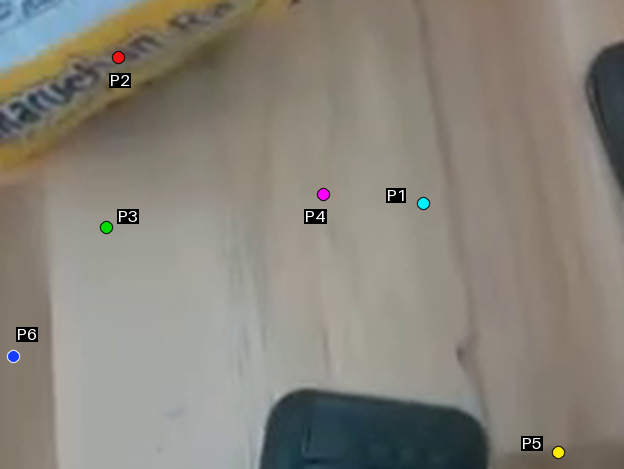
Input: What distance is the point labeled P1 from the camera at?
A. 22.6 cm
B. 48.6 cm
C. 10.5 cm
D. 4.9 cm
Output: A.
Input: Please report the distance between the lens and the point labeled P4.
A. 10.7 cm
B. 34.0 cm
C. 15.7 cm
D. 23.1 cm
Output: D.
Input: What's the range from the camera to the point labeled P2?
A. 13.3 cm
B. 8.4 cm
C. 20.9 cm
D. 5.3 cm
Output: C.
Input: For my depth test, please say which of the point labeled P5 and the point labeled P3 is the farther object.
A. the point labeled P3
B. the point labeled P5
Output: A.
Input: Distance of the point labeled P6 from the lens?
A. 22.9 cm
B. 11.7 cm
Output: A.
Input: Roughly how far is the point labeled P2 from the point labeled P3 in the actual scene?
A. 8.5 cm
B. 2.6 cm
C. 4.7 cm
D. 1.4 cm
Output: C.
